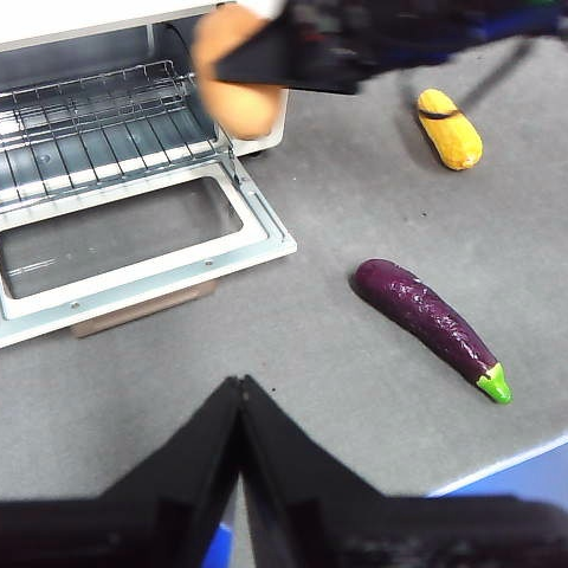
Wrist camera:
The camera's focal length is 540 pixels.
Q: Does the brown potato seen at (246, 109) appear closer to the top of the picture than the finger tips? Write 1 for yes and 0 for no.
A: 1
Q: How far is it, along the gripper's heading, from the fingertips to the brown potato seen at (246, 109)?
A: 0.272m
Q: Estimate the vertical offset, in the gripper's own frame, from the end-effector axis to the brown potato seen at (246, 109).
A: up 0.055m
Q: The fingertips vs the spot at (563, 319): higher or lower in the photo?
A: lower
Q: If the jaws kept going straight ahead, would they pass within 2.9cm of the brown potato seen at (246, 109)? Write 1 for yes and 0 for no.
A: 0
